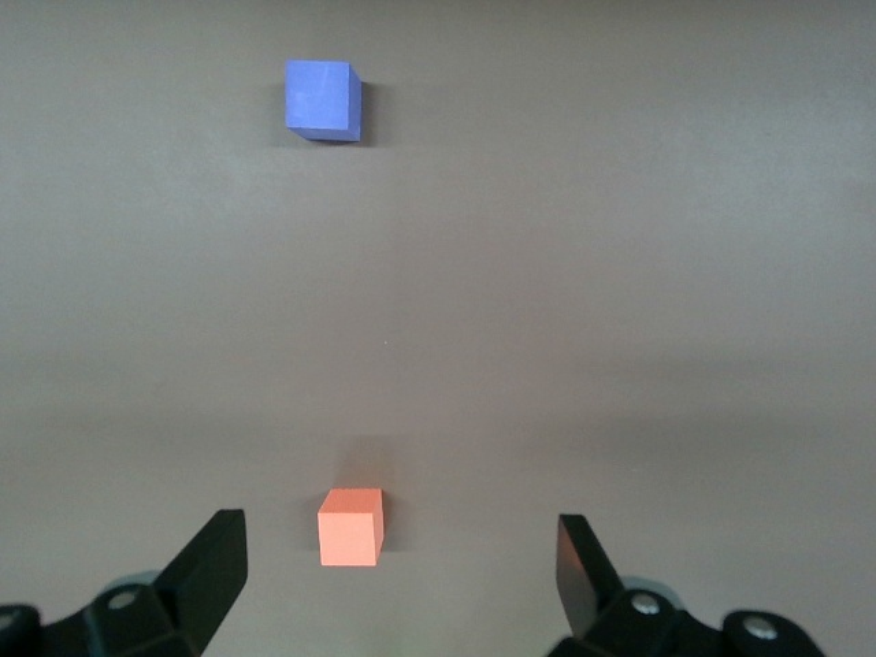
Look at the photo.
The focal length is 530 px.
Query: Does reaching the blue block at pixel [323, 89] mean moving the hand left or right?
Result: Left for the blue block at pixel [323, 89].
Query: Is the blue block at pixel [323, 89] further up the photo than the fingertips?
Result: Yes.
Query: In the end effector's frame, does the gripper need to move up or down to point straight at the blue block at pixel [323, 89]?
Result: Go up.
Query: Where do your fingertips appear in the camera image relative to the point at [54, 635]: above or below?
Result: In the camera image, the fingertips are above the point at [54, 635].
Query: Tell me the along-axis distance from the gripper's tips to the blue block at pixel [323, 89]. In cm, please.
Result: I'd say 36.2 cm.
